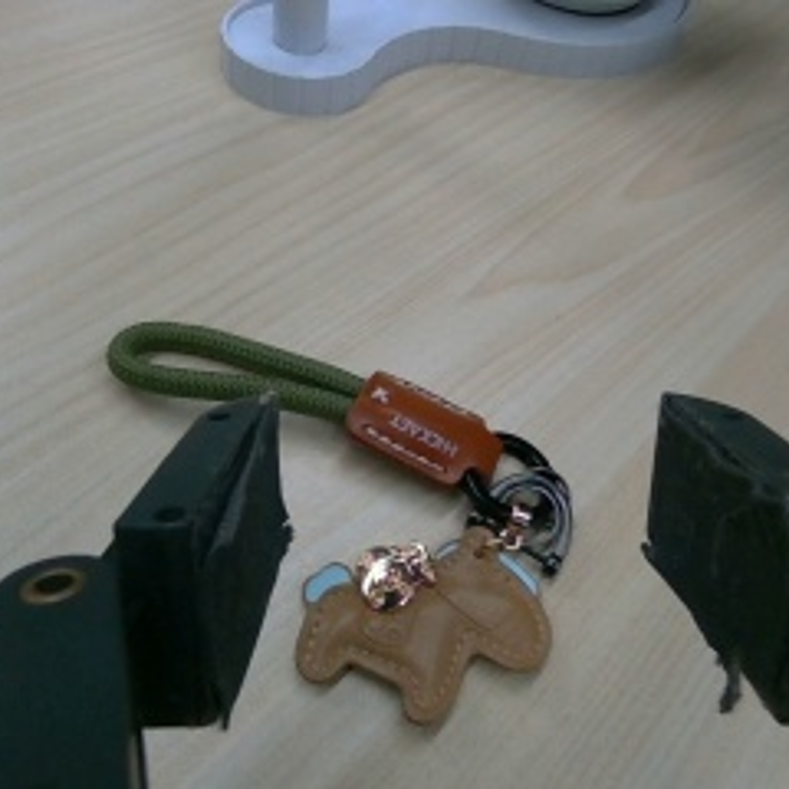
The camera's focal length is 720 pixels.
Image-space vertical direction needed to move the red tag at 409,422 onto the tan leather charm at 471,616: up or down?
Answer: down
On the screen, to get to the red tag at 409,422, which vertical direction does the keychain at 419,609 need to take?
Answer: up
